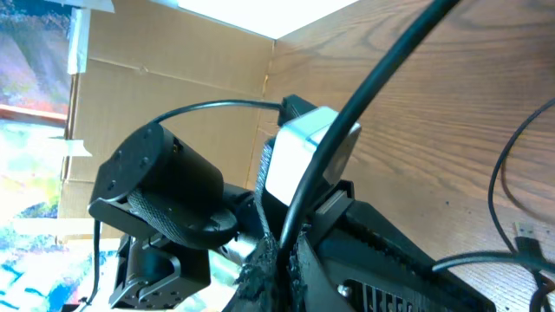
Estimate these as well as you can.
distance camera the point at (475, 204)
Roughly 0.352 m.
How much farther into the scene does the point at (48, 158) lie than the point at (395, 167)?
Roughly 0.393 m.
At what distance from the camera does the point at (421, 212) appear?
Roughly 0.420 m.
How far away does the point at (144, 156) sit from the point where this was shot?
Roughly 0.171 m.
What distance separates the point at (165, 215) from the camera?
Roughly 0.169 m.
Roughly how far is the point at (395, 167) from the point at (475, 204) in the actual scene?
Roughly 0.136 m.
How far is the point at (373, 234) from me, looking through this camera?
Roughly 0.155 m.
